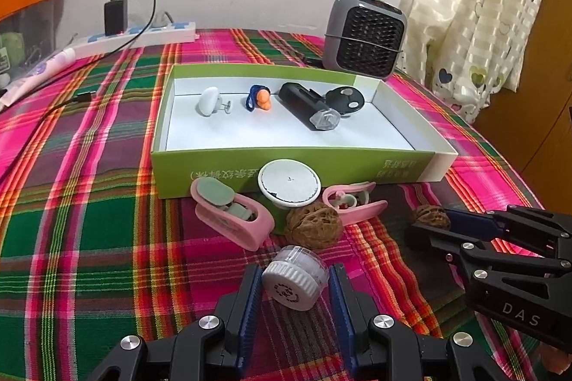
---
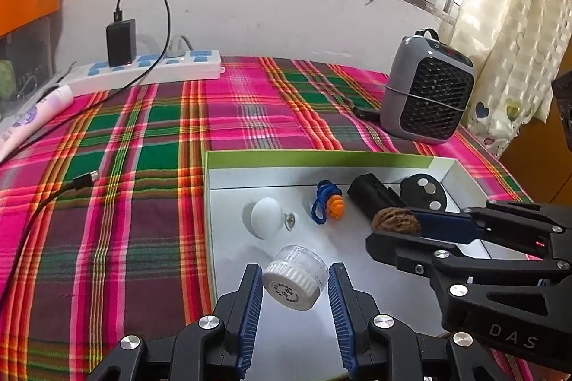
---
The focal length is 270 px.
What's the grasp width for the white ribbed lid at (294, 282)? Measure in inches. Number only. 1.0
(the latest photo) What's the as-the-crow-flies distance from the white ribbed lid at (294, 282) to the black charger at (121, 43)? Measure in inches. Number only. 15.1
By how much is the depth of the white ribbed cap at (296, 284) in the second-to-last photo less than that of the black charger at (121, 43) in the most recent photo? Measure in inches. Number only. 6.1
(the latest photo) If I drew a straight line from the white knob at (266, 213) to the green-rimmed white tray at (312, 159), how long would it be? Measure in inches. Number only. 2.4
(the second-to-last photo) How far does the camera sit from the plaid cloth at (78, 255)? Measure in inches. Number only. 4.4
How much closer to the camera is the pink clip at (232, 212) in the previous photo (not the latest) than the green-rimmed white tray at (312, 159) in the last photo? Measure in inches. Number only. 2.3
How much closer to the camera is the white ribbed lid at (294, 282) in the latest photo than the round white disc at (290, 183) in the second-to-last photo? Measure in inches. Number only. 1.4
